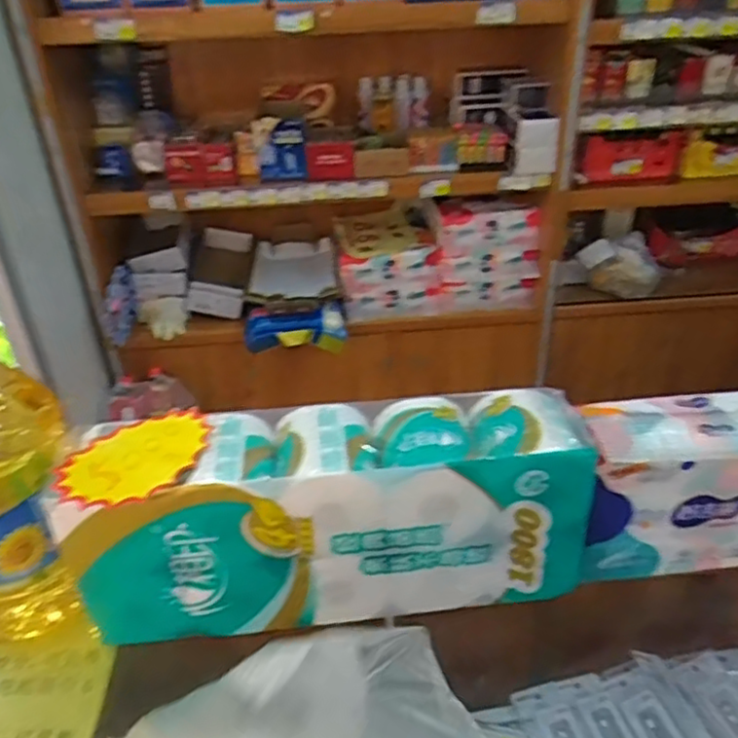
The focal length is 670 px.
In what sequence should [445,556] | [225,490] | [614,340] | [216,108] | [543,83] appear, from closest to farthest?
[225,490]
[445,556]
[543,83]
[216,108]
[614,340]

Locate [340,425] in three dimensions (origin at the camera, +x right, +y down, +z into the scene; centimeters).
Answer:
(-2.9, 5.7, 67.2)

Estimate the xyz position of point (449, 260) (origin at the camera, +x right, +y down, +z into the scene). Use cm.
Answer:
(21.7, -29.3, 180.3)

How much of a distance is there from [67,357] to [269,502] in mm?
1140

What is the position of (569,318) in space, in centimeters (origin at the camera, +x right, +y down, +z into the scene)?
(58.4, -14.6, 195.3)

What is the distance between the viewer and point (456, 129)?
164.4 centimetres

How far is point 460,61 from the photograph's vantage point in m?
1.702

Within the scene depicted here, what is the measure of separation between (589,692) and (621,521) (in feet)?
0.820

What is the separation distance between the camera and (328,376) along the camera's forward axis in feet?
6.397

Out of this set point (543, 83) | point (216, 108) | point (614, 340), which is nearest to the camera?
point (543, 83)

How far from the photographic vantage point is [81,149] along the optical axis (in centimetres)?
155.8

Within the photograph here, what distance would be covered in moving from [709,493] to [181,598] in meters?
0.559

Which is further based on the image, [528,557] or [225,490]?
[528,557]

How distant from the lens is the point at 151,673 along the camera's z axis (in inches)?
32.53

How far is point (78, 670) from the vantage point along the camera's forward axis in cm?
68.9

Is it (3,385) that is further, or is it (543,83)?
(543,83)

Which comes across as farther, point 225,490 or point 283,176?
point 283,176

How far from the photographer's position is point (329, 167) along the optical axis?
1661mm

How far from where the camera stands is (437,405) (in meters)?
0.695

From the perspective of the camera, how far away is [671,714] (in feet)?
2.526

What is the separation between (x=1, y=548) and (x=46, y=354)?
0.962 metres

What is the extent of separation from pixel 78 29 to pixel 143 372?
836mm

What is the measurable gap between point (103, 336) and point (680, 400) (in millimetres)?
1461
